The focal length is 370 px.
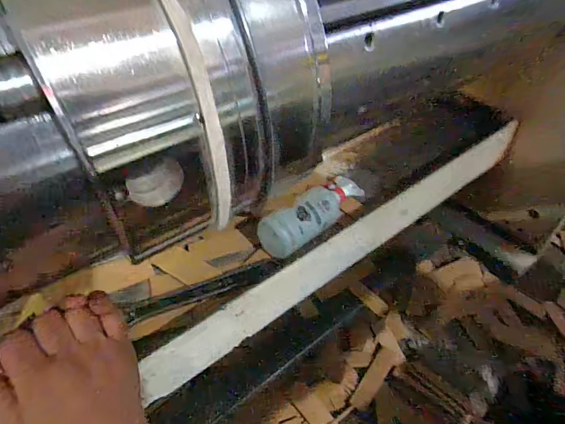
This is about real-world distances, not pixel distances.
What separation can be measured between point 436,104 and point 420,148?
79mm

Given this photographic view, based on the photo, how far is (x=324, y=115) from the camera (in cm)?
34.0

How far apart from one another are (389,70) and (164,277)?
53.7cm

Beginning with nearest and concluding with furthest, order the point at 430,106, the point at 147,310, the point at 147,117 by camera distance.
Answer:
1. the point at 147,117
2. the point at 147,310
3. the point at 430,106

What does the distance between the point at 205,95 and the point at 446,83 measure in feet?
1.716

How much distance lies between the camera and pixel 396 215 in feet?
2.268

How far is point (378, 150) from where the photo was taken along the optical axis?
709 millimetres

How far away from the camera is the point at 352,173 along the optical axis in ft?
2.459

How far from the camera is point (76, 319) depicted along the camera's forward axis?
0.286m

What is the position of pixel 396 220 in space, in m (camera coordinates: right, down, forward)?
(0.221, 0.017, 0.692)

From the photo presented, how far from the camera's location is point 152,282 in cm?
54.8

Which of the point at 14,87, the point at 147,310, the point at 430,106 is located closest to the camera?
the point at 14,87

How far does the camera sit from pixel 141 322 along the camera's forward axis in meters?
0.513

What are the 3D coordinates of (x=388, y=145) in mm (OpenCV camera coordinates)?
(205, -129, 697)

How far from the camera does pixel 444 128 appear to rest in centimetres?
61.0

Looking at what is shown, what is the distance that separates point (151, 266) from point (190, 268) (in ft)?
0.180

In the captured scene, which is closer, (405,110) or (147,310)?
(147,310)

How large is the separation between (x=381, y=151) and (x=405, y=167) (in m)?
0.060

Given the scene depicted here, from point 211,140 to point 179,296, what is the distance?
354mm

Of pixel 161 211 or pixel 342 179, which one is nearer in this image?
pixel 161 211

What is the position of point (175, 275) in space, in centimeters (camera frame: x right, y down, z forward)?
(-15.7, 9.4, 56.1)

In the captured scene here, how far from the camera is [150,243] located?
30.1 centimetres

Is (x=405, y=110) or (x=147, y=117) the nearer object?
(x=147, y=117)
